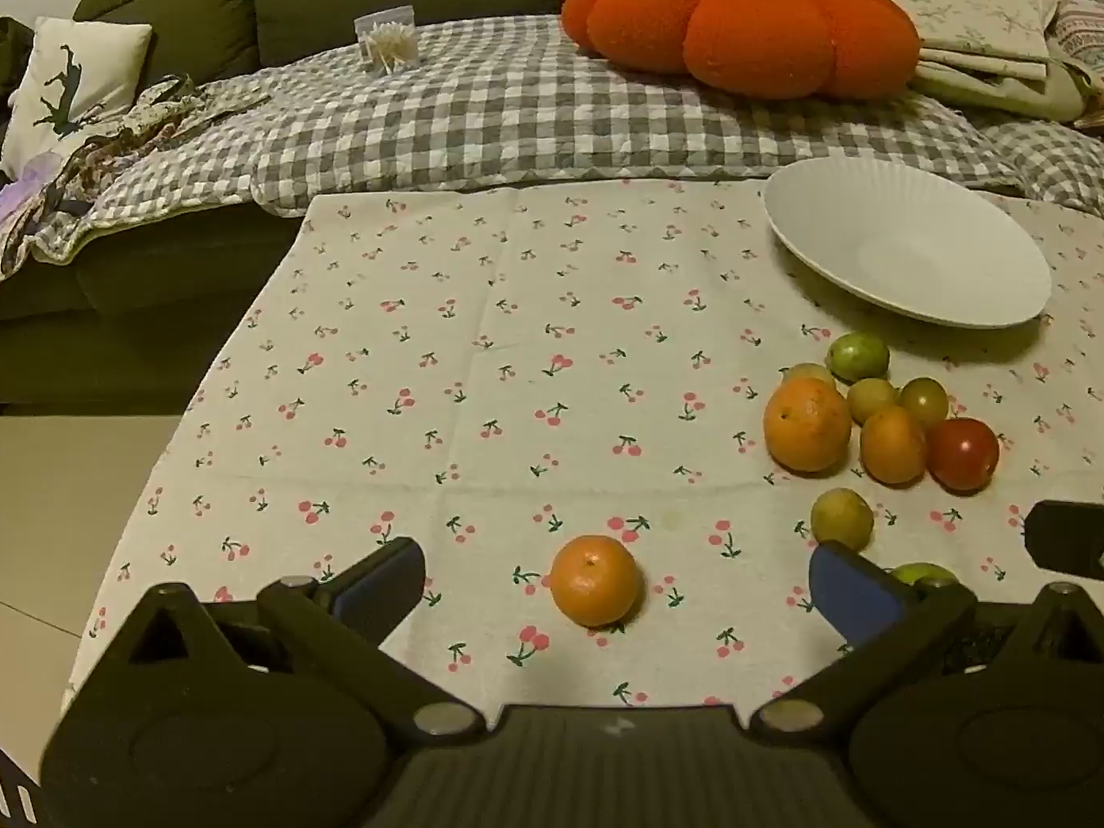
Find the real distance, not the image one, between the red tomato at pixel (964, 454) and the white ribbed plate at pixel (910, 240). In cm, please. 22.4 cm
How wide is the lone mandarin, for grasping purposes, in cm? 3.5 cm
Distance from the checked blanket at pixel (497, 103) to the orange pumpkin cushion at pixel (739, 26), in cm? 21.7 cm
Along the viewing direction, how far away is the white ribbed plate, in cm? 40.2 cm
